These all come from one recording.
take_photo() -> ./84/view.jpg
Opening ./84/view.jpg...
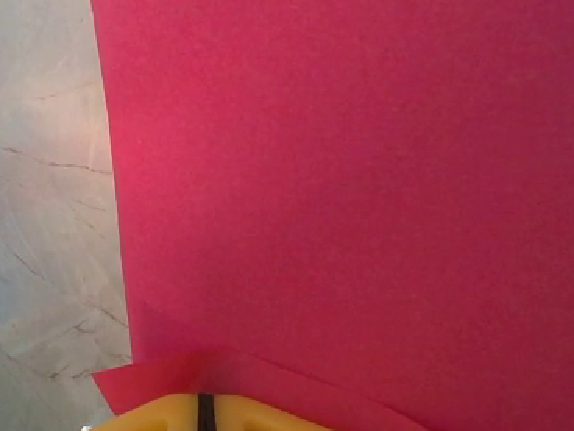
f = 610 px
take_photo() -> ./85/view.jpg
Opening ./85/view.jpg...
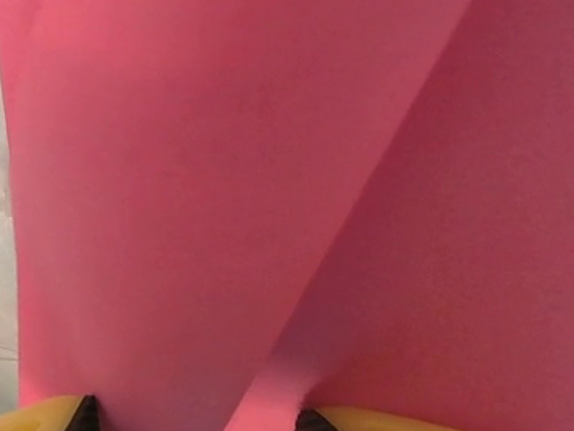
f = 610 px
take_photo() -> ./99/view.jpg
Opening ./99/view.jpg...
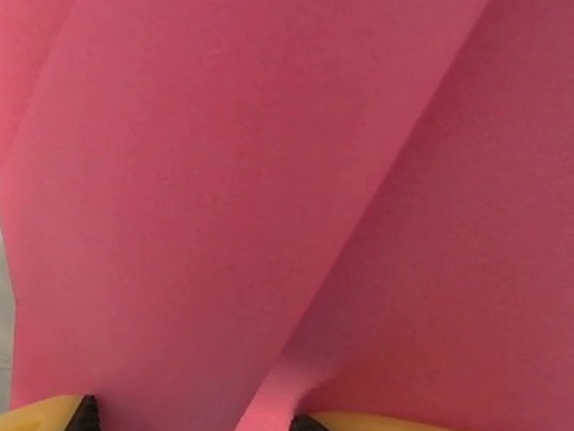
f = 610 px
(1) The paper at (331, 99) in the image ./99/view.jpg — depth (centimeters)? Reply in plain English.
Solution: In camera coordinates, the paper at (331, 99) in the image ./99/view.jpg has a depth of 6.8cm.
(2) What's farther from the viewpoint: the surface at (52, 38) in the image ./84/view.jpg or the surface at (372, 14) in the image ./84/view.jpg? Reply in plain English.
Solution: Between the surface at (52, 38) in the image ./84/view.jpg and the surface at (372, 14) in the image ./84/view.jpg, the more distant from the lens is the surface at (52, 38) in the image ./84/view.jpg.
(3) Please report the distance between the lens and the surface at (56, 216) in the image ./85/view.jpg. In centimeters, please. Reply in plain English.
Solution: The surface at (56, 216) in the image ./85/view.jpg appears at a camera distance of 8.6cm.
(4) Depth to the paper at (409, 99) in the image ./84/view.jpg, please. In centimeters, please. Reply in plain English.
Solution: The paper at (409, 99) in the image ./84/view.jpg sits 6.4cm from the camera.
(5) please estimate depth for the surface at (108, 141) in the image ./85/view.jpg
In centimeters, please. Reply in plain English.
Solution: The camera is separated from the surface at (108, 141) in the image ./85/view.jpg by 7.8cm.
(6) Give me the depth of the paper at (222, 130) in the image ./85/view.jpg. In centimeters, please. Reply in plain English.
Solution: The depth of the paper at (222, 130) in the image ./85/view.jpg is 7.4cm.
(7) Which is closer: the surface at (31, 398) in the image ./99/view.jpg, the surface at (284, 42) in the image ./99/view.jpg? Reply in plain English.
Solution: Looking at the surface at (31, 398) in the image ./99/view.jpg and the surface at (284, 42) in the image ./99/view.jpg, what sits nearer the lens is the surface at (284, 42) in the image ./99/view.jpg.
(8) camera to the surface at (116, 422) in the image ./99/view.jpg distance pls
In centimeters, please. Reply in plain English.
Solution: The scene depth at the surface at (116, 422) in the image ./99/view.jpg is 9.7cm.
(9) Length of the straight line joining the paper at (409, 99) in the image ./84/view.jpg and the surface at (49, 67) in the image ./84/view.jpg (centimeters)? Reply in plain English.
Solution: The distance separating the paper at (409, 99) in the image ./84/view.jpg and the surface at (49, 67) in the image ./84/view.jpg is roughly 6.2cm.
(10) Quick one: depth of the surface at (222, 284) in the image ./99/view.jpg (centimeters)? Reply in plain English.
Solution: The surface at (222, 284) in the image ./99/view.jpg lies at roughly 8.1cm from the camera.
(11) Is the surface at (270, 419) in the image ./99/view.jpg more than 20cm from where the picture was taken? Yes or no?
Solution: no
